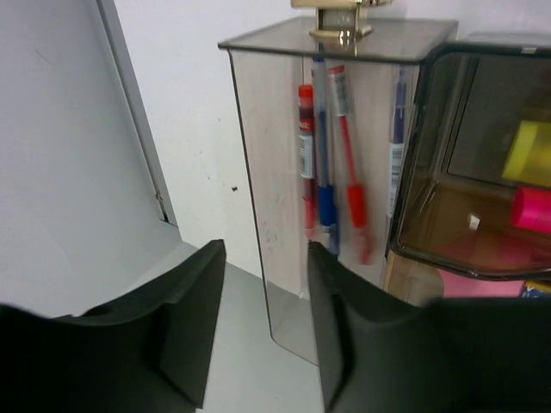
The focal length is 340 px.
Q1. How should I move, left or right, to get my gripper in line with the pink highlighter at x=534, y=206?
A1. right

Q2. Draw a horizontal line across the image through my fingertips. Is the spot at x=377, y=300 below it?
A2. yes

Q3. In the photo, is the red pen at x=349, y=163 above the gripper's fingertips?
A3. yes

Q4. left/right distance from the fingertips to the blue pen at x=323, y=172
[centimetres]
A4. right by 3.6

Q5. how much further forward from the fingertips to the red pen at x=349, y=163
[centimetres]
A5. 7.2

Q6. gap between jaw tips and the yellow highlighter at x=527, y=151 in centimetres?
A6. 11.6

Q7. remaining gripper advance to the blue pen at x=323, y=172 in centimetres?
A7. 7.3

